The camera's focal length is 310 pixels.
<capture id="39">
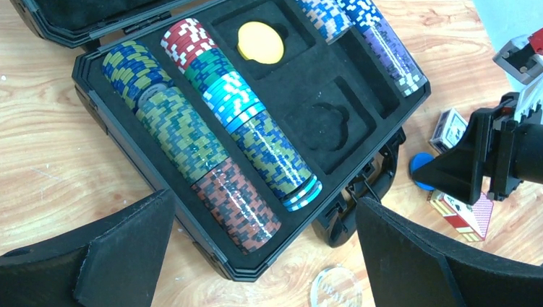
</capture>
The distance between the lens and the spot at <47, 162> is 24 cm.
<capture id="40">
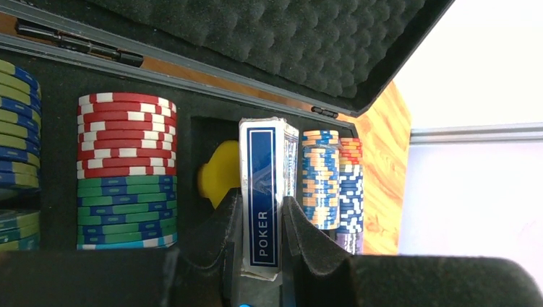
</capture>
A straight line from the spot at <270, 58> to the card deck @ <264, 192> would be 11 cm long.
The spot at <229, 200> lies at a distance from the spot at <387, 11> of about 22 cm.
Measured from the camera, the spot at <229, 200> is 12 cm away.
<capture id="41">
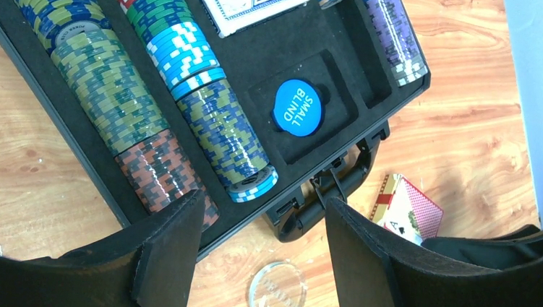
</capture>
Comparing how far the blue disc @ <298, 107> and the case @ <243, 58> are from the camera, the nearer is the case.
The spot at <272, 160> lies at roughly 24 cm from the camera.
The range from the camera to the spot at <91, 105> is 18 cm.
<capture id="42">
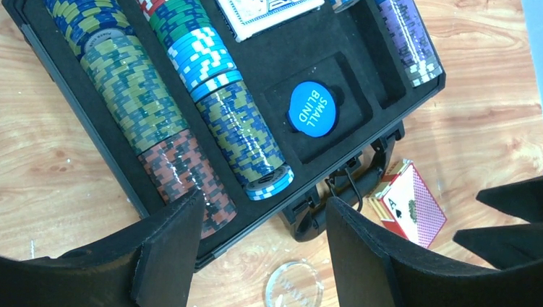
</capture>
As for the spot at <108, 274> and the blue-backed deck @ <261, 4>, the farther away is the blue-backed deck @ <261, 4>.
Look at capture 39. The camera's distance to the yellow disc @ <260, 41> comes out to 31 cm.
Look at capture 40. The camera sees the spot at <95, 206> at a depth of 11 cm.
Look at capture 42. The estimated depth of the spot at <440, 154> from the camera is 40 cm.
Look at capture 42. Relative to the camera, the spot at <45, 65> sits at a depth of 18 cm.
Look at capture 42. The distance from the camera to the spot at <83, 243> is 22 cm.
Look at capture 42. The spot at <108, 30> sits 19 cm from the camera.
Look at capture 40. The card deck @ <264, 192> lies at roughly 13 cm from the camera.
